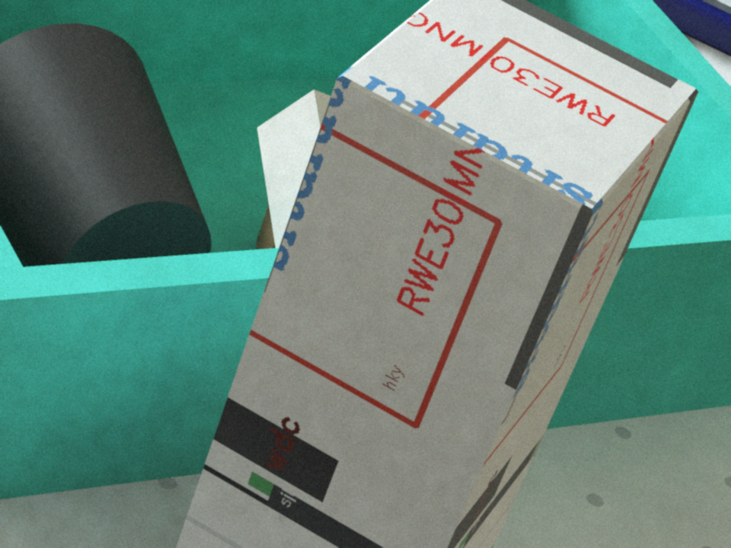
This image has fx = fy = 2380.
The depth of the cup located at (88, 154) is 69.9 centimeters.
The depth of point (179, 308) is 64.8 centimeters.
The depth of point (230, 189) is 81.3 centimeters.
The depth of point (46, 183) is 69.9 centimeters.
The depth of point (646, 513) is 74.6 centimeters.
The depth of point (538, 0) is 89.2 centimeters.
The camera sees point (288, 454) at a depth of 57.2 centimeters.
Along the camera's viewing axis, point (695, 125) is 81.9 centimeters out.
